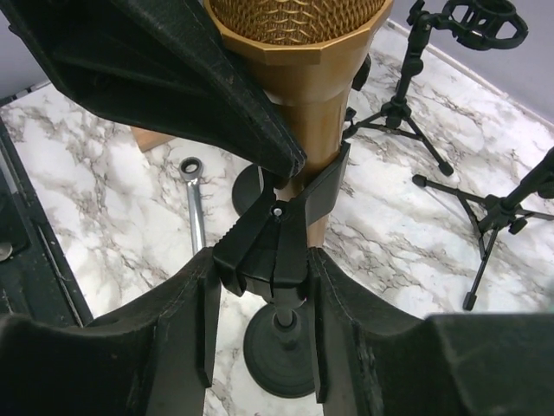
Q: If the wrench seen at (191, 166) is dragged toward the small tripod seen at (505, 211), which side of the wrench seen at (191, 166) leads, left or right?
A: Right.
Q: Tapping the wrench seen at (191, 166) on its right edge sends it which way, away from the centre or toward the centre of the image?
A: Away from the centre.
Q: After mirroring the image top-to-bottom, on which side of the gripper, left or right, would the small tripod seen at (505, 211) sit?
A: Right.
